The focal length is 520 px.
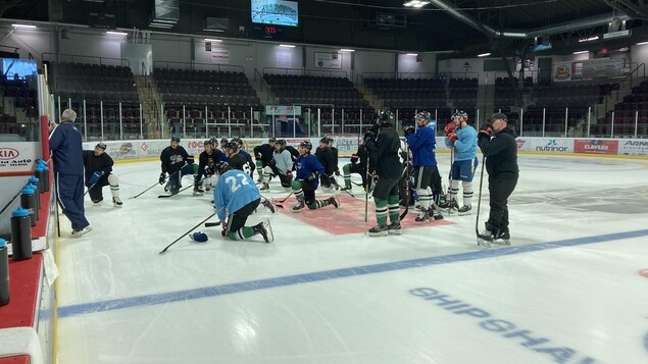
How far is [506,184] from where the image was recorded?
5.70 meters

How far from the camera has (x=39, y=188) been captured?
14.3 feet

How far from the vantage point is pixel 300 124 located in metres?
22.4

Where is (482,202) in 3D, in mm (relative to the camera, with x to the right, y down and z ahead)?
(2820, 364, 9289)

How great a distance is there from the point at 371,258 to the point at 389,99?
2497cm

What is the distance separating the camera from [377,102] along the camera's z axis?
96.2 feet

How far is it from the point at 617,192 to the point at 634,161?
973 centimetres

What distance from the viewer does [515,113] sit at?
27094mm

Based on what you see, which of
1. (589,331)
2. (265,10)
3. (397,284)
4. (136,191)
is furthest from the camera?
(265,10)

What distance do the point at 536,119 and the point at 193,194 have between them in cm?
1789

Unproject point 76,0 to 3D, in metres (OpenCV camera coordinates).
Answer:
(-10.34, -7.58, 21.73)

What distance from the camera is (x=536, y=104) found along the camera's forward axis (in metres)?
28.0

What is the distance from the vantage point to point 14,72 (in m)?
8.14

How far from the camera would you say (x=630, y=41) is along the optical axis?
2506 cm

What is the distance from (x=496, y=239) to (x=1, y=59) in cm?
635

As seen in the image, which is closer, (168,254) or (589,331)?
(589,331)

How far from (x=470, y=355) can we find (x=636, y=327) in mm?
1262

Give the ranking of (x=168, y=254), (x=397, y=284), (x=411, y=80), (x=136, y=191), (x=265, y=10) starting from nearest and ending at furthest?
1. (x=397, y=284)
2. (x=168, y=254)
3. (x=136, y=191)
4. (x=265, y=10)
5. (x=411, y=80)

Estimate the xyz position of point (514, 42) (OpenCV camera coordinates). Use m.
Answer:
(10.44, -7.65, 28.52)

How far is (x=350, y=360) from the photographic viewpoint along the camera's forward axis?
2.87 meters

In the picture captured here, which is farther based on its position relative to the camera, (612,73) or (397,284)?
(612,73)

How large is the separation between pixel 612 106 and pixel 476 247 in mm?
23784
